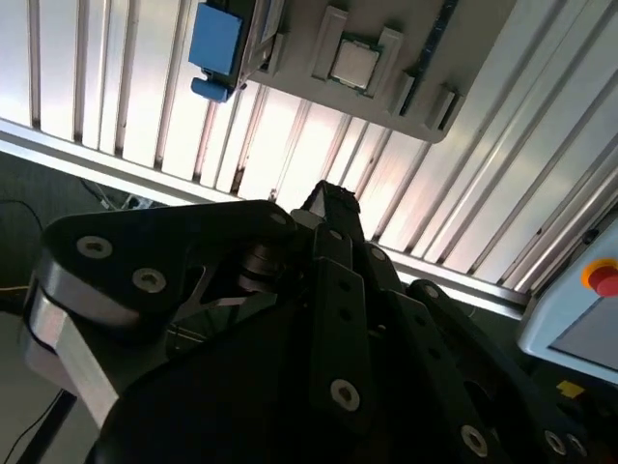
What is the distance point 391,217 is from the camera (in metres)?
0.41

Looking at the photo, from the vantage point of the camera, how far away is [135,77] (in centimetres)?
34.3

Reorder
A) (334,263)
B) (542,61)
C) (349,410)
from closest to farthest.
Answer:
(349,410)
(334,263)
(542,61)

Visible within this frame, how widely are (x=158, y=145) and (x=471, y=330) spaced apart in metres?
0.35

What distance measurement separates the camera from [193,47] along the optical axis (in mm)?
180

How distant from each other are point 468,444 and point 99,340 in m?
0.07

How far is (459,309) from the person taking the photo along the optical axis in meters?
0.12

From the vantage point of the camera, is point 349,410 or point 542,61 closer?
point 349,410

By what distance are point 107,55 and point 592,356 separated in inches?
23.96

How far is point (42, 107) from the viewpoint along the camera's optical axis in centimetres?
36.0

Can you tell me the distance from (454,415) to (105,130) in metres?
0.40

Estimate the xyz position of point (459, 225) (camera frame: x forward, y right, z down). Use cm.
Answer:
(40.6, 16.1, -0.5)

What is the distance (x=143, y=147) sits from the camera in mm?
377

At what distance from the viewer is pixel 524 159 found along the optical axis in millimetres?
365

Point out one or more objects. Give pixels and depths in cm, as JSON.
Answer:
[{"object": "disk", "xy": [217, 48], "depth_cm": 17.9}]

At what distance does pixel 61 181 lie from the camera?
135.3cm

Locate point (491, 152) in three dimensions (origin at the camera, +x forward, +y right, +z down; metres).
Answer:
(0.364, 0.175, -0.074)

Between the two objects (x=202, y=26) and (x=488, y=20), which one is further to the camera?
(x=488, y=20)
